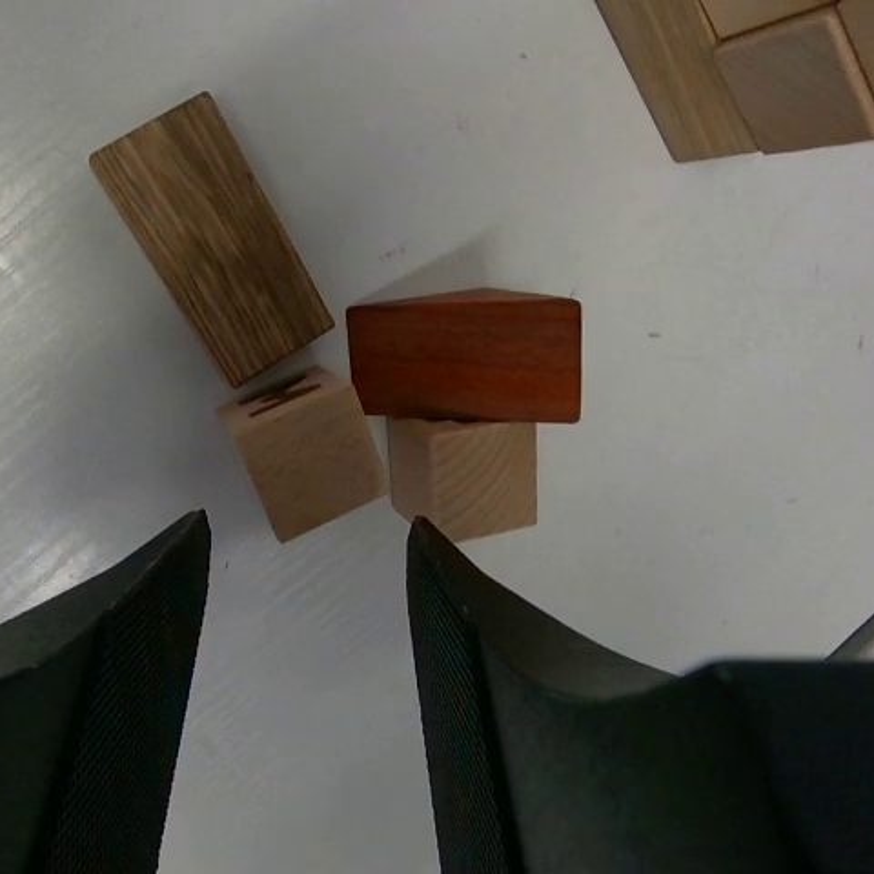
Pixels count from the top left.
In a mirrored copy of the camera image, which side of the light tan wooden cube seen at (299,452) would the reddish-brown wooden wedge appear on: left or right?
left

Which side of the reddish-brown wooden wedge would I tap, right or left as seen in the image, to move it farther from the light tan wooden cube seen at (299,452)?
left

